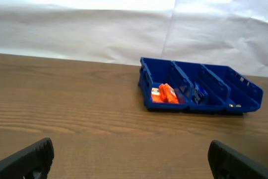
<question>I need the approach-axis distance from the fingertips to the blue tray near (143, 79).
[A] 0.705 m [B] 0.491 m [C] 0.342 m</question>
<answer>[C]</answer>
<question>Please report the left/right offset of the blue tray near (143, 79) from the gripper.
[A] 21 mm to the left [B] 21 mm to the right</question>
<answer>[B]</answer>
